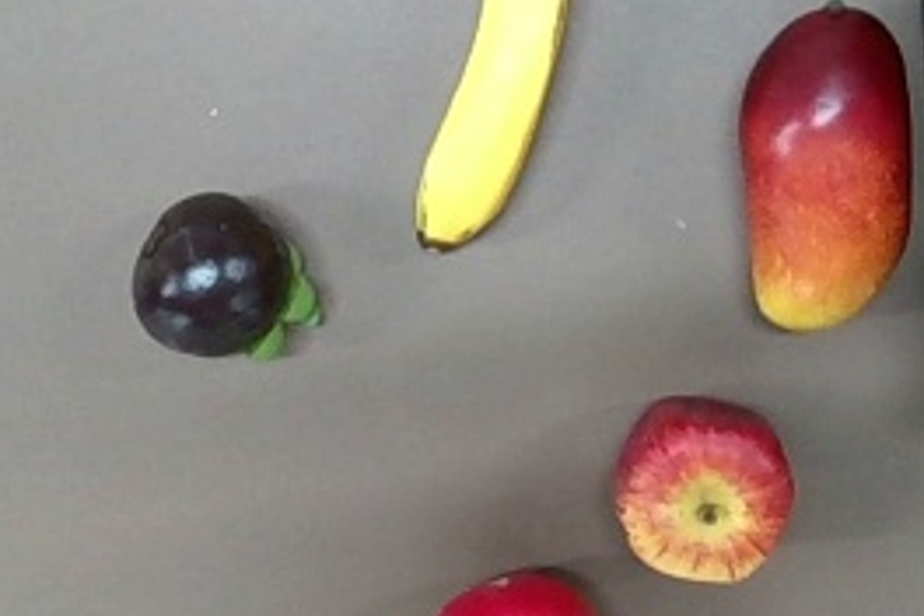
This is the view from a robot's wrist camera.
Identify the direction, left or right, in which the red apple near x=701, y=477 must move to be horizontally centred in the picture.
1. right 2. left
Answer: 2
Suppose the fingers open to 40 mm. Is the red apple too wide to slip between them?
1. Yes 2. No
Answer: 1
